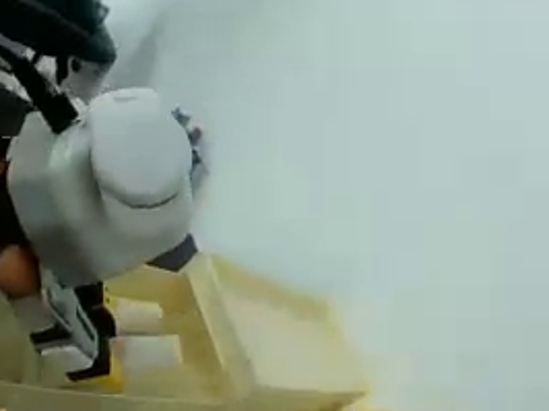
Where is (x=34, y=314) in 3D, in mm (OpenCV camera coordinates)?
(-108, 50, 173)

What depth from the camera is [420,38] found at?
0.562 m

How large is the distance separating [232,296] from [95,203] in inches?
8.03

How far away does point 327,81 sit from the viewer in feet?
2.130

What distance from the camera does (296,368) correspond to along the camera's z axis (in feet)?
1.089

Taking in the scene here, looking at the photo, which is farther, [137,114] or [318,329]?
[318,329]

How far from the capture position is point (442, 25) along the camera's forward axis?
54.3 cm

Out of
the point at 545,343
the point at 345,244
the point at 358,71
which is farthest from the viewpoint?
the point at 358,71

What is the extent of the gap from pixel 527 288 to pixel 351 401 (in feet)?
0.659

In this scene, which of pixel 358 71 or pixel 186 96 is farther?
pixel 186 96

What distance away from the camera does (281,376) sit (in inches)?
11.95

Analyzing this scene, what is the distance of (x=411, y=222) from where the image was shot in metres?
0.483

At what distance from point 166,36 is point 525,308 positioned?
1.054 metres

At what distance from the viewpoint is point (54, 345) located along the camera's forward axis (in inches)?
7.44

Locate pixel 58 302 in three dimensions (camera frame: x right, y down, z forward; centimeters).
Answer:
(-9.7, 4.5, 17.8)

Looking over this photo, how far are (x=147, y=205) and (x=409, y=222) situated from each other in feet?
1.265

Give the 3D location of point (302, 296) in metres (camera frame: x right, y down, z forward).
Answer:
(0.031, 0.095, 0.458)

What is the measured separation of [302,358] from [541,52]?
43.8cm

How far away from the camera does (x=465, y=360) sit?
38.4 centimetres

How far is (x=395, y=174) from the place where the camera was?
51.9 cm

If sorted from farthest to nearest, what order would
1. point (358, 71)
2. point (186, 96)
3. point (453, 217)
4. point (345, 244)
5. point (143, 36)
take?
point (143, 36)
point (186, 96)
point (358, 71)
point (345, 244)
point (453, 217)

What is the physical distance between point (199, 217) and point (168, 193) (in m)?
0.573
